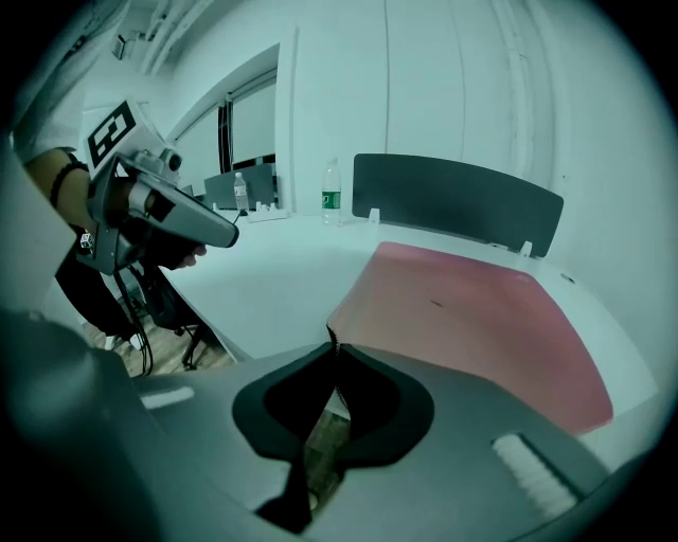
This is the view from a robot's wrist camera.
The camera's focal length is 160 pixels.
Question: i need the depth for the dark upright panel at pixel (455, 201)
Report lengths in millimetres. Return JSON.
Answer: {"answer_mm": 446}

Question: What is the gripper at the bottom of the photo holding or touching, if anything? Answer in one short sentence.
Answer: It seems to be gripping the near corner of the pink mat.

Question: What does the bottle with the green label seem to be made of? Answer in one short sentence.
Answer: It seems to be made of clear plastic.

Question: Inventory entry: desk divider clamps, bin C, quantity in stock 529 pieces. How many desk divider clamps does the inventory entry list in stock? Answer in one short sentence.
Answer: The entry lists 529 pieces in stock.

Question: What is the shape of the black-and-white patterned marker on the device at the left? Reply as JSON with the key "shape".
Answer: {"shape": "square"}

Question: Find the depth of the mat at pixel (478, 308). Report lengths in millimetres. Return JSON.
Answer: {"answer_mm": 198}

